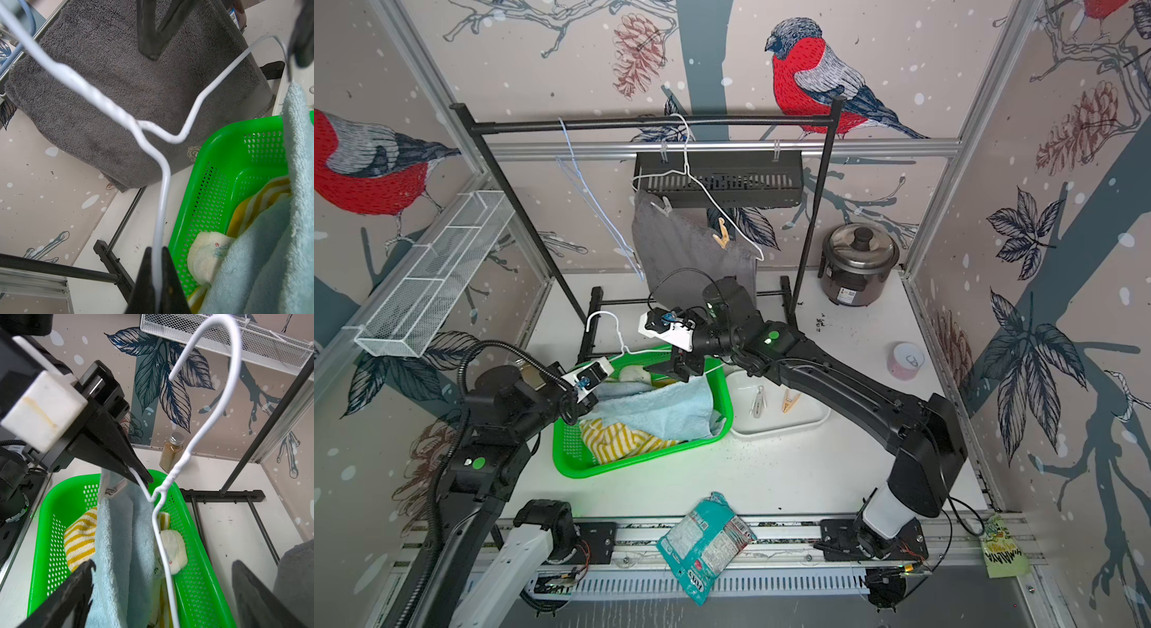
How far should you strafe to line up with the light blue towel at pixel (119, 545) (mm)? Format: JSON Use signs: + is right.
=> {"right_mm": -62}
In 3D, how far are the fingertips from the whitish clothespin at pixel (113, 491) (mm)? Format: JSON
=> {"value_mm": 155}
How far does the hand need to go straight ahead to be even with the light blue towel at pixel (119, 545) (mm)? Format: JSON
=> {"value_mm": 113}
